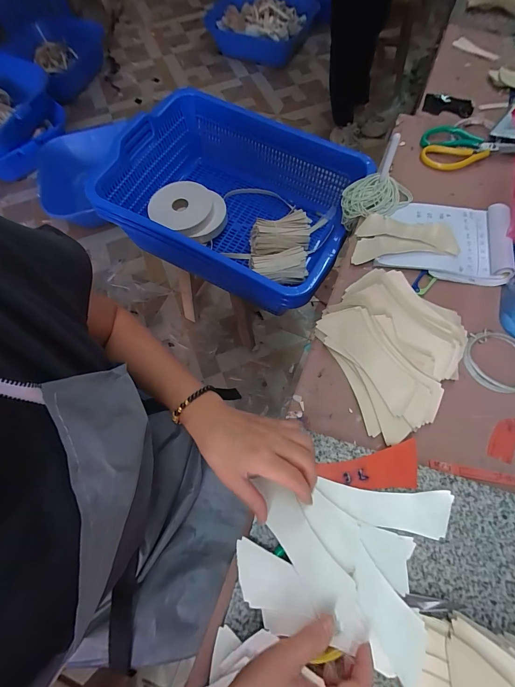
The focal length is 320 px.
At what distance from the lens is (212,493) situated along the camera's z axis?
0.50 meters

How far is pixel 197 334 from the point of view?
123.6cm

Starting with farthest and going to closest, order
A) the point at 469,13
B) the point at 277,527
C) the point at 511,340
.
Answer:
1. the point at 469,13
2. the point at 511,340
3. the point at 277,527

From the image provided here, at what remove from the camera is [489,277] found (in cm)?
49.0

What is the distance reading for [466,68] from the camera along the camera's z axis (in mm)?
700

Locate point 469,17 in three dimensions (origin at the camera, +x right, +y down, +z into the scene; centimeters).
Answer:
(48.0, -73.9, 72.7)

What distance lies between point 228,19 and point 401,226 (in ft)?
7.73

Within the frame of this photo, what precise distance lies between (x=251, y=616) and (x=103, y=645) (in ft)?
0.75

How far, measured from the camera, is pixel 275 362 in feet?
3.85

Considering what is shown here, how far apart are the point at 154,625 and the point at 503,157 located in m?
0.92

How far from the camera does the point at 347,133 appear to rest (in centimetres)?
151.5

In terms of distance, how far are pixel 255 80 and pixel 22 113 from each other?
3.981ft

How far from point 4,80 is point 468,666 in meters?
2.37

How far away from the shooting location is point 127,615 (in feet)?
1.36

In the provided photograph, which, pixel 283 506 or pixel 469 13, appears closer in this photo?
pixel 283 506

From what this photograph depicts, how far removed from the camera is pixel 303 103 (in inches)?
67.28

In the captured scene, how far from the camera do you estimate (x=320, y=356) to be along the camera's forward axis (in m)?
0.46

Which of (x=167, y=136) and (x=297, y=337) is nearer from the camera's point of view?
(x=167, y=136)

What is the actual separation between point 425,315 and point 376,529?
266 millimetres

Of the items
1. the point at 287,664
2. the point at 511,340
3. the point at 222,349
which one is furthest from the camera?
the point at 222,349

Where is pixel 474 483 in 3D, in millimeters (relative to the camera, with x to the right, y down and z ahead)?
(251, 162, 370)

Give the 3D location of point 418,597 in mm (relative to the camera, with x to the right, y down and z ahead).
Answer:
(163, 256, 324)

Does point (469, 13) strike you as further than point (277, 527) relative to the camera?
Yes
